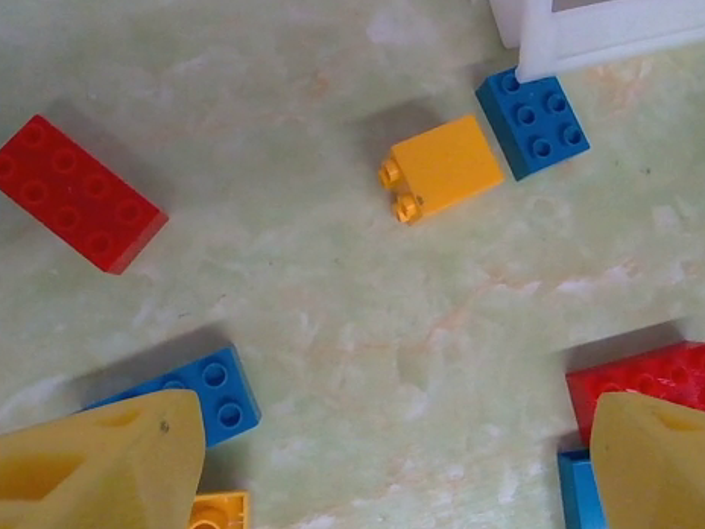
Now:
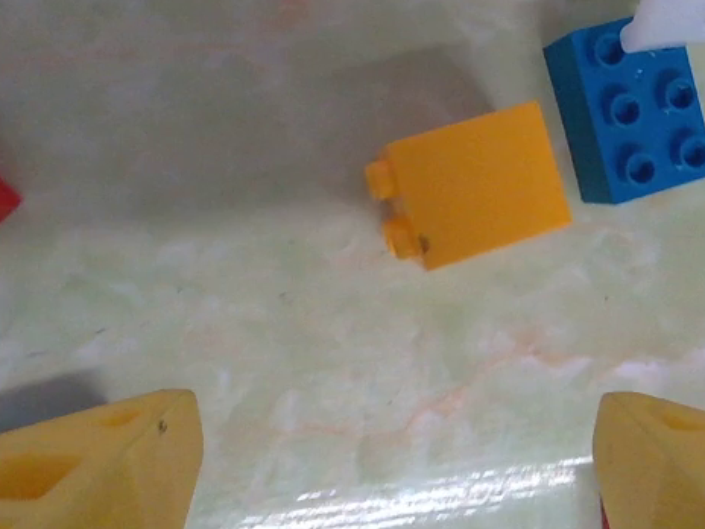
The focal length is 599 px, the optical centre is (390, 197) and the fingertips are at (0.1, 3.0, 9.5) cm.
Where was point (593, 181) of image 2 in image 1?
[518, 165]
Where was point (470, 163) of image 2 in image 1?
[439, 151]
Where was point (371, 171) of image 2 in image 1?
[382, 168]
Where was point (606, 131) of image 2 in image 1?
[518, 130]
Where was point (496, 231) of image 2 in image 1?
[461, 187]
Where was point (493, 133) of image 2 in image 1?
[450, 133]
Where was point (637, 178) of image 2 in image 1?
[541, 154]
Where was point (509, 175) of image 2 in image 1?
[463, 155]
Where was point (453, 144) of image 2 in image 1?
[429, 141]
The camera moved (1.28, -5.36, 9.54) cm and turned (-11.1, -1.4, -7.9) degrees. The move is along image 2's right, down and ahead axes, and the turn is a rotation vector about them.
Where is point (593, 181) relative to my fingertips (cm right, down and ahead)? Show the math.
Same point in image 1: (518, 165)
Lens distortion: small
With the camera's turn undone = (518, 165) rotated by (11.1, 1.4, 7.9) degrees = (549, 66)
Disparity in y = 66 - 181 = -115 px
Pixels from centre = 66 - 197 = -131 px
Depth = (focal length * move down - pixels from centre * move ahead) / disparity = (599 * (-5.36) - (-131) * 9.54) / (-115) = (-3210.64 - (-1249.74)) / (-115) = -1960.9 / (-115) = 17.1 cm
Right of the camera = (x - centre x) * depth / focal length = (593 - 390) * 17.1 / 599 = 5.8 cm
Down from the camera = (y - centre y) * depth / focal length = (181 - 197) * 17.1 / 599 = -0.5 cm
Offset = (right, down, depth) - fingertips = (5.8, -0.5, 17.1) - (0.1, 3.0, 9.5) = (5.7, -3.5, 7.6) cm
Between the fingers? no
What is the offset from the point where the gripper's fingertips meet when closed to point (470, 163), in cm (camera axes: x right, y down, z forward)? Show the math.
Same point in image 1: (439, 151)
Lens distortion: small
With the camera's turn undone = (439, 151) rotated by (11.1, 1.4, 7.9) degrees = (470, 40)
Disparity in y = 40 - 163 = -123 px
Pixels from centre = 40 - 197 = -157 px
Depth = (focal length * move down - pixels from centre * move ahead) / disparity = (599 * (-5.36) - (-157) * 9.54) / (-123) = (-3210.64 - (-1497.78)) / (-123) = -1712.86 / (-123) = 13.9 cm
Right of the camera = (x - centre x) * depth / focal length = (470 - 390) * 13.9 / 599 = 1.9 cm
Down from the camera = (y - centre y) * depth / focal length = (163 - 197) * 13.9 / 599 = -0.8 cm
Offset = (right, down, depth) - fingertips = (1.9, -0.8, 13.9) - (0.1, 3.0, 9.5) = (1.8, -3.8, 4.4) cm
Between the fingers? no
